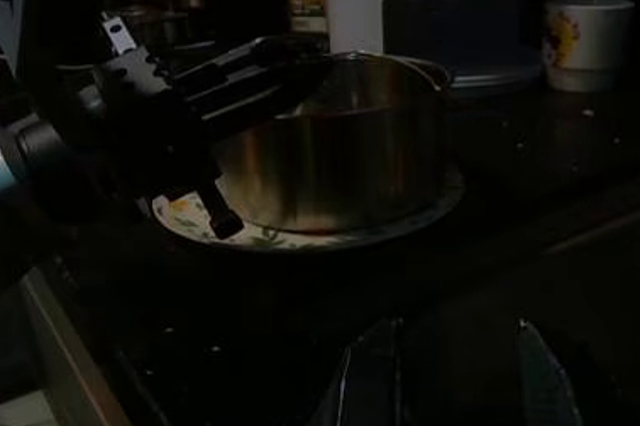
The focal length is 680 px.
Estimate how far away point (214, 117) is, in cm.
32.4
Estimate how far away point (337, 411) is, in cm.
8.2
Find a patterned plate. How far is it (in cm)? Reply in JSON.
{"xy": [185, 218], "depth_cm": 39.7}
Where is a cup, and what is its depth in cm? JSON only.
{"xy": [583, 26], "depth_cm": 64.8}
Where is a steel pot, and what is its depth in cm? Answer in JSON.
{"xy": [358, 159], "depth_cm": 37.0}
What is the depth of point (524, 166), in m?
0.496
